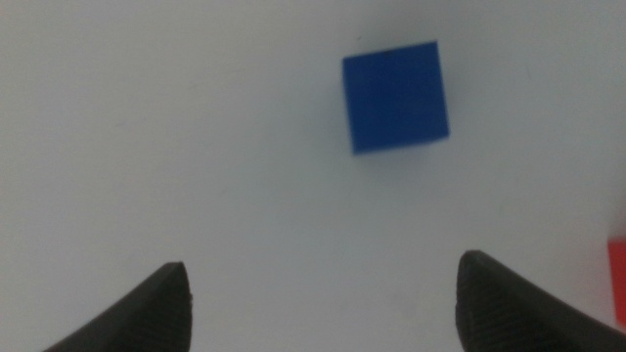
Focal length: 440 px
Prompt: how much to nudge the hand left or right for the blue cube
[centimetres]
Response: right 3.8 centimeters

Prompt: how far ahead along the gripper direction is the blue cube
[centimetres]
Response: approximately 12.4 centimeters

